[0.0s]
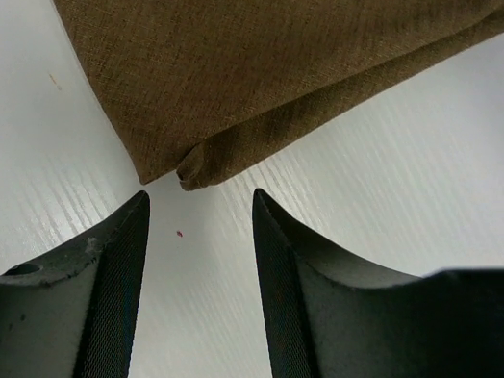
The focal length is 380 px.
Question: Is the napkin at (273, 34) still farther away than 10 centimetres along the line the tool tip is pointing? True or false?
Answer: false

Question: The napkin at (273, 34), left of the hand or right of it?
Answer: Confirmed: right.

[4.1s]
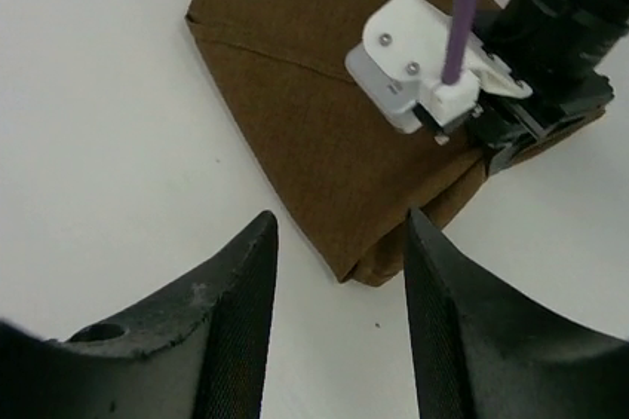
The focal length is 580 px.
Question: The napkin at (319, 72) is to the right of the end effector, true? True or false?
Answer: false

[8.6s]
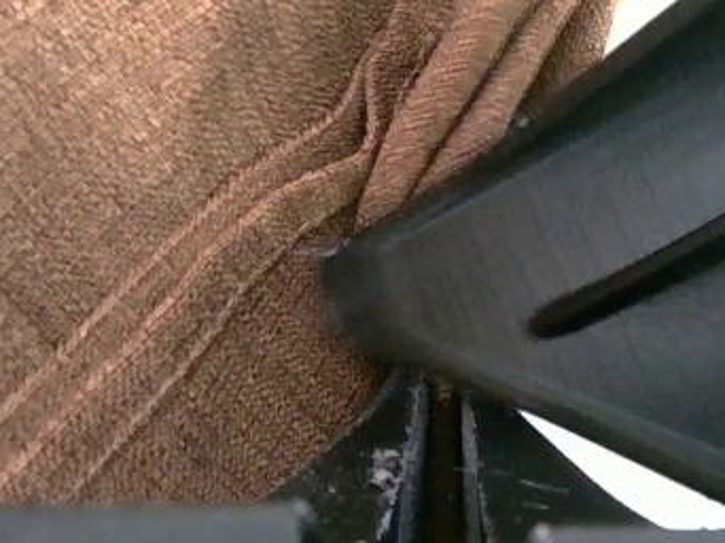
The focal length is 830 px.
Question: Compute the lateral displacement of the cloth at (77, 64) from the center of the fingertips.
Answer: Approximately 4.4 centimetres left.

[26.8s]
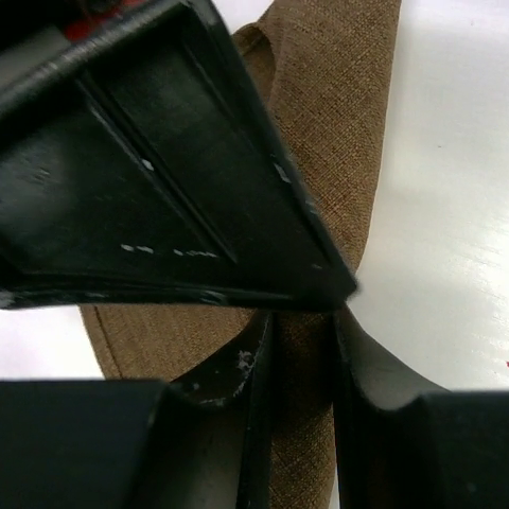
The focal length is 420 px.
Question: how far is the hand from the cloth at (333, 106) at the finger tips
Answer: Roughly 6.9 centimetres.

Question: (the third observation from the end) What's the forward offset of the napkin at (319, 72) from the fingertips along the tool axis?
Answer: 23.3 centimetres from the fingertips.

